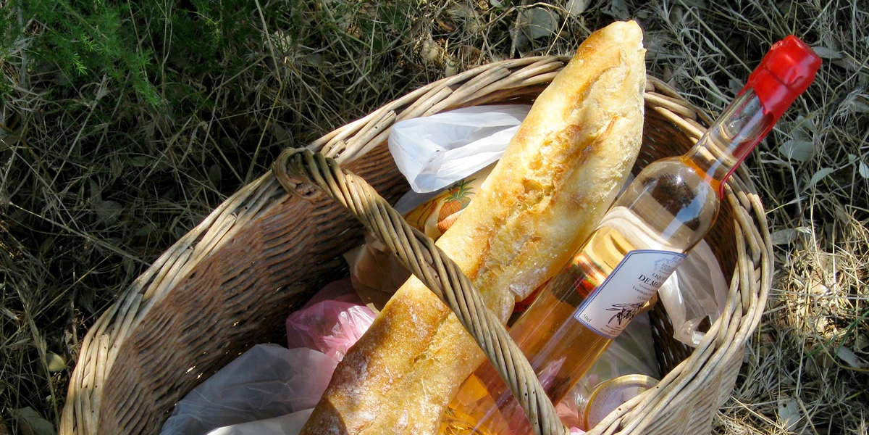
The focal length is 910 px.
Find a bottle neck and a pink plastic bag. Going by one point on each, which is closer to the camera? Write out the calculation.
Bottle neck: pixel (730, 139), depth ≈ 71.6 cm
Pink plastic bag: pixel (330, 321), depth ≈ 84.7 cm
Compare the depths: 71.6 < 84.7
Closer to the camera: bottle neck
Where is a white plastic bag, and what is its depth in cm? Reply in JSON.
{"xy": [452, 143], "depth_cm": 83.2}
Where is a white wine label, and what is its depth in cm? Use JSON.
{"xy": [626, 291], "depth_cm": 71.1}
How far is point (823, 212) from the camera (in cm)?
98.5
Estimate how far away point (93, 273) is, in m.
0.929
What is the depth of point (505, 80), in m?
0.827
